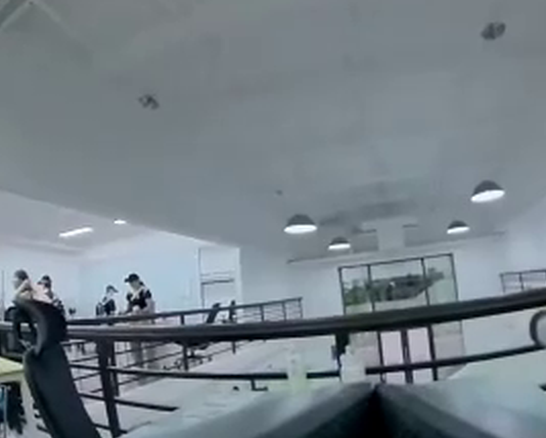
> How far does the surface at [477, 13] lie from the point of view of this shot?
[a] 1.25 meters
[b] 2.25 meters
b
> Does the surface at [428, 25] appear closer to the camera than the surface at [283, 332] in this picture?
[a] No
[b] Yes
a
> How far is it from the surface at [428, 25] over to the surface at [283, 332]?
[a] 1.41 meters
[b] 6.83 meters
[c] 3.11 meters
[d] 0.64 meters
c
> Checking: how far is the surface at [463, 308] from my camera right now?
[a] 2.07 meters
[b] 0.98 meters
b
> Could you estimate how far the surface at [311, 152] is from the camera?
[a] 1.82 meters
[b] 4.95 meters
[c] 3.00 meters
b
> Is the surface at [211, 39] at a shallower depth than the surface at [475, 234]?
[a] Yes
[b] No
a
> Estimate the true distance between the surface at [477, 13] and the surface at [475, 234].
[a] 1.72 meters
[b] 3.23 meters
[c] 6.06 meters
c
